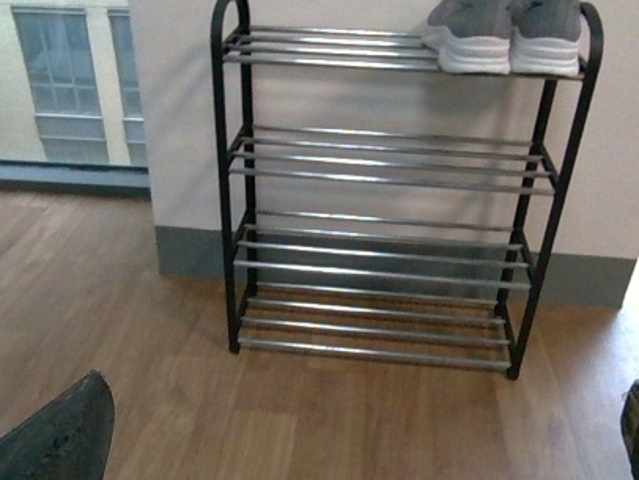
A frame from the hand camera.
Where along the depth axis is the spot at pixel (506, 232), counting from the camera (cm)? approximately 109.0 centimeters
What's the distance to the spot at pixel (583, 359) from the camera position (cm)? approximately 101.7 centimeters
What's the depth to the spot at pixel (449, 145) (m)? approximately 1.028 meters
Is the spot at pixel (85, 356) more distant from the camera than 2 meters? nope
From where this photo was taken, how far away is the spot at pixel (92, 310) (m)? approximately 1.140 meters
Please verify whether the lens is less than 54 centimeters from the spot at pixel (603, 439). nope
